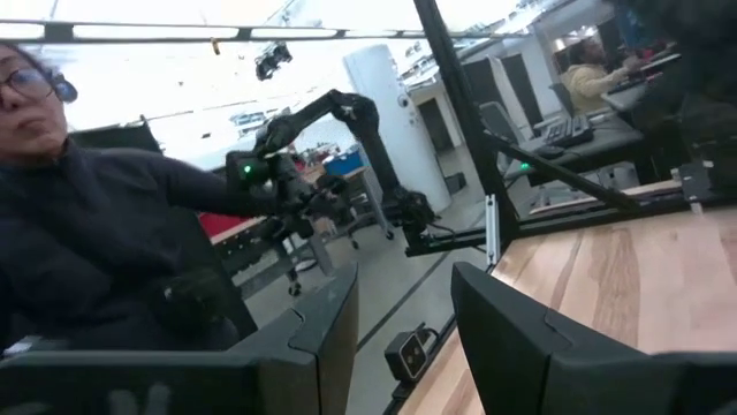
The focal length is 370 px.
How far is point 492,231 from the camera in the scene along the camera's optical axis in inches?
29.67

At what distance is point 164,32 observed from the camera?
2.377 metres

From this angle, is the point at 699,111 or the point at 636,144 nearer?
the point at 699,111

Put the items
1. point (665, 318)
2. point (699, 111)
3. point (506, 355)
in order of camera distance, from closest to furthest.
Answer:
point (506, 355) → point (665, 318) → point (699, 111)

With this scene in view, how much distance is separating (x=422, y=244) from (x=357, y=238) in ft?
13.653

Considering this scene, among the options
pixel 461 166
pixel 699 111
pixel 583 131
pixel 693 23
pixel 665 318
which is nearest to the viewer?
pixel 693 23

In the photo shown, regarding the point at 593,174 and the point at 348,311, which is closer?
the point at 348,311

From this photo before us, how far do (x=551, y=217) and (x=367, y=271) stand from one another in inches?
123.02

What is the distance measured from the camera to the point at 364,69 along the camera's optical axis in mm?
4111

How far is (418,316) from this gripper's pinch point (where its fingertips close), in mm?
2461

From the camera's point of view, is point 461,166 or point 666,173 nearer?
point 666,173

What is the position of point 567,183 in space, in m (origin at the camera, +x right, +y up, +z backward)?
(0.369, 0.047, -0.696)

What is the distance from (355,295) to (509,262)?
0.665 m

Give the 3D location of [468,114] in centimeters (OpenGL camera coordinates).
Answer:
(19.6, 18.8, -74.4)

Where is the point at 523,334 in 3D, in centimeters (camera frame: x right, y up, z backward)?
(2.7, -2.2, -6.6)

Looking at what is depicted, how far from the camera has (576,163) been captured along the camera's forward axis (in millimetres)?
1002

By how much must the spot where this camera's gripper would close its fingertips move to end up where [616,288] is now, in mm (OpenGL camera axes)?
(312, -85, -375)

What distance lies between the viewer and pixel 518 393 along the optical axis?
69 millimetres

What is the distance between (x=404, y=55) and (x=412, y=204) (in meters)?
4.178

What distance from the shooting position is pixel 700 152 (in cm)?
59.1

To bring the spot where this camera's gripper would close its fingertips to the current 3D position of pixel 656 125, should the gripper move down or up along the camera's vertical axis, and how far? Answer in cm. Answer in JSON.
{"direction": "up", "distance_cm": 22.4}

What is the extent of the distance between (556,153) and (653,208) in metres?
0.442

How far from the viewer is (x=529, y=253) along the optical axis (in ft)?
2.296

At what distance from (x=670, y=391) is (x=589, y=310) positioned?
19.88 inches

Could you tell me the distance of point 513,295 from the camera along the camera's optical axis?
8.2cm

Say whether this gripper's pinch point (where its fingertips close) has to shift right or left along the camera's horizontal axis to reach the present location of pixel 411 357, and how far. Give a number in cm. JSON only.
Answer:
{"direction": "right", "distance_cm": 4.3}

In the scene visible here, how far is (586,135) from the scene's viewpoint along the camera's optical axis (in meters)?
1.076
